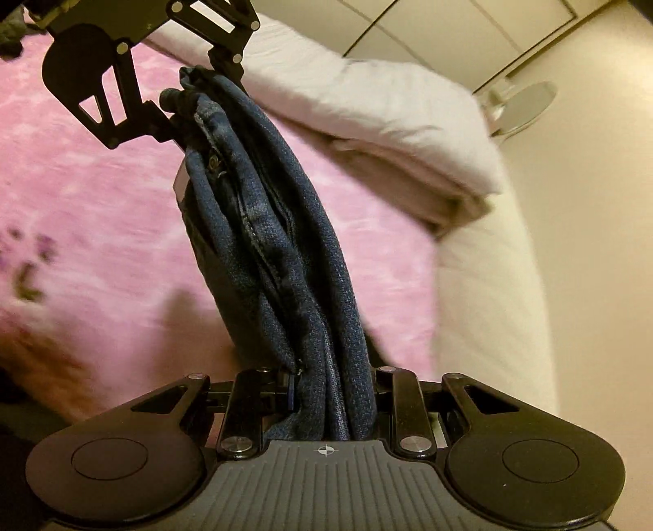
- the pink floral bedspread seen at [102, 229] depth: 0.396 metres
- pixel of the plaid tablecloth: plaid tablecloth not visible
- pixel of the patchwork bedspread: not in this picture
